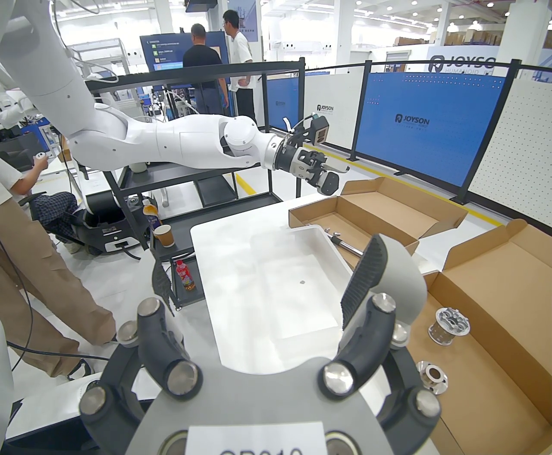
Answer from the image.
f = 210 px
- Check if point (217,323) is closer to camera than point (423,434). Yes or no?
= no
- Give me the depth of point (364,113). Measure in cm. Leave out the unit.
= 257.5
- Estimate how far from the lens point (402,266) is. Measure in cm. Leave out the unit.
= 8.0
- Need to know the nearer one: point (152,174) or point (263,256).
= point (263,256)
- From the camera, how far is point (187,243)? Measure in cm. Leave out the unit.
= 111.2
